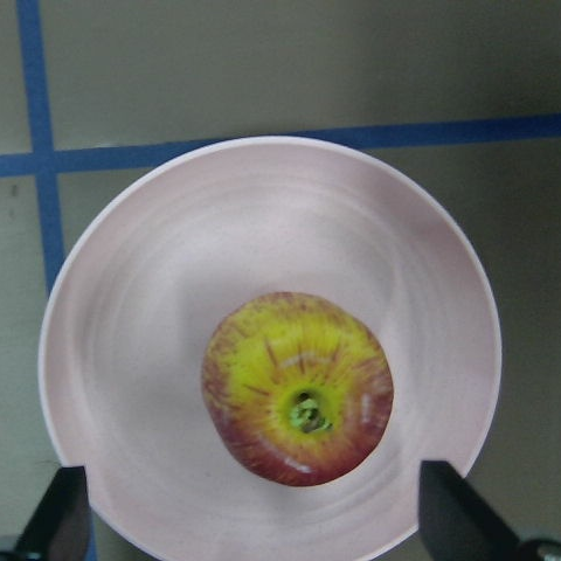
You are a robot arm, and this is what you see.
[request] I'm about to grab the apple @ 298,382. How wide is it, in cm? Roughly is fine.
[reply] 7 cm
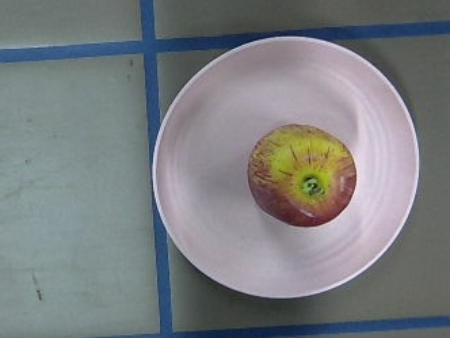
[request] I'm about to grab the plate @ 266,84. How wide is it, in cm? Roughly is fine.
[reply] 20 cm
